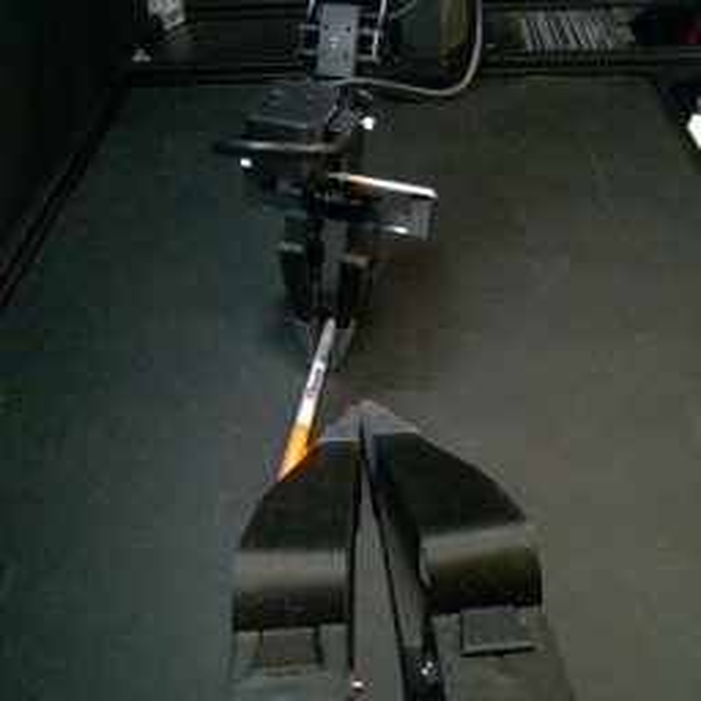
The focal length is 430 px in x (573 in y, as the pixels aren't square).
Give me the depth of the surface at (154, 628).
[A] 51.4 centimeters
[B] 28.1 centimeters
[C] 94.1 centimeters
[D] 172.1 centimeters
B
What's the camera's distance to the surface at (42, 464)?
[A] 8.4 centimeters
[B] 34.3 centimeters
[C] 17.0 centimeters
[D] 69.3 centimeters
B
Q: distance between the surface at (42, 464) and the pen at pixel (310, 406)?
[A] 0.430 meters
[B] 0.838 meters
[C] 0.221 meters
C
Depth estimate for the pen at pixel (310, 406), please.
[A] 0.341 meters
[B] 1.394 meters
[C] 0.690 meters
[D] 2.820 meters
A
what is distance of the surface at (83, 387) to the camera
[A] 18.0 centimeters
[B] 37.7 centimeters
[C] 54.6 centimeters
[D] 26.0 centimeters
B
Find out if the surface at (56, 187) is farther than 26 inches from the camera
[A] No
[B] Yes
A
